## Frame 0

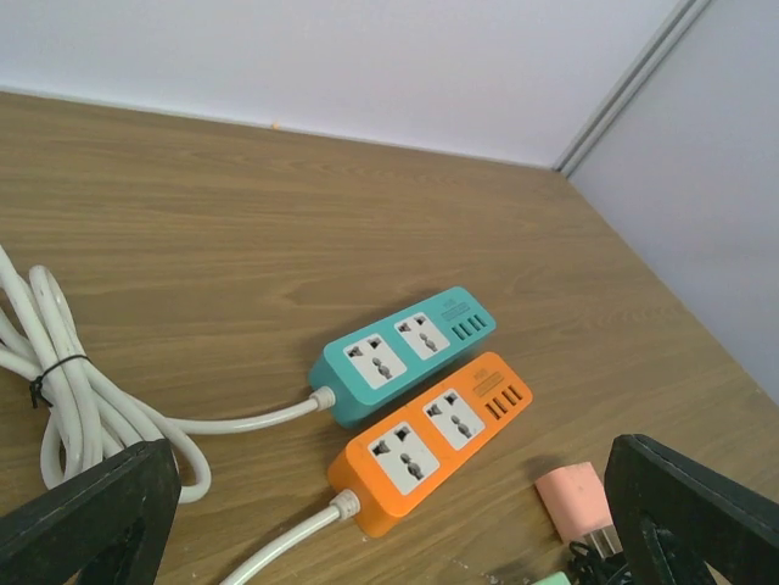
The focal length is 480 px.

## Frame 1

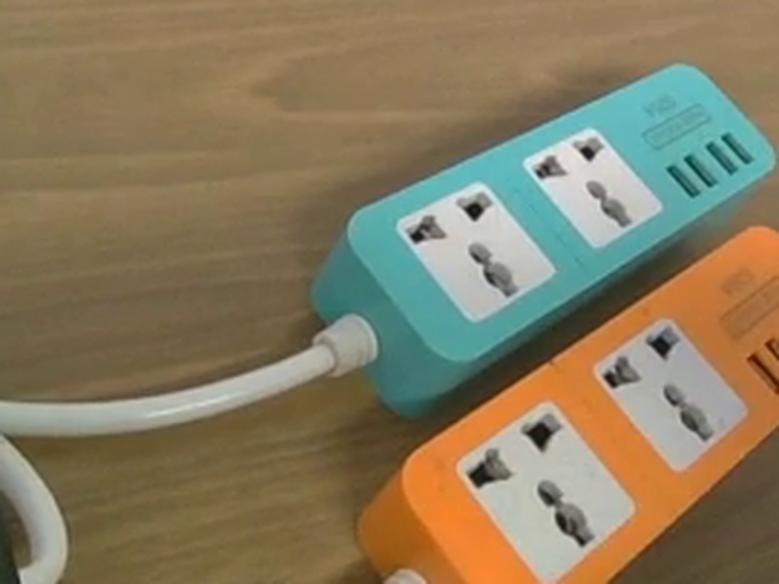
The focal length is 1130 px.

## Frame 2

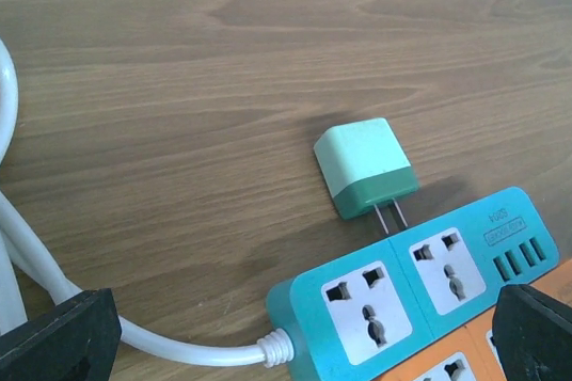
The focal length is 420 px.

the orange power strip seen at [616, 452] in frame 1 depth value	274 mm
